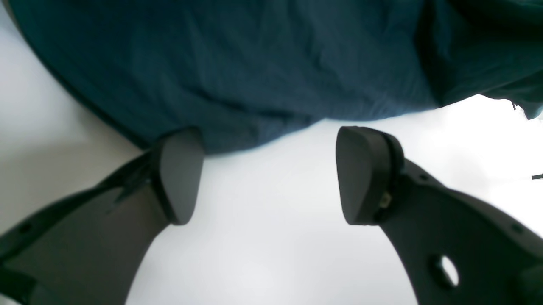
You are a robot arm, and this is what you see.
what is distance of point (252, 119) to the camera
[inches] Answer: 6.1
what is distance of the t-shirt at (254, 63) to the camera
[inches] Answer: 6.6
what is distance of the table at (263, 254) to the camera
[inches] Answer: 6.0
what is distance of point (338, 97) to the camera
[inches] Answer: 8.2
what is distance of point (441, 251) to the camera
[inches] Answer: 2.5
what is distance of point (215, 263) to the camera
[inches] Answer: 5.4
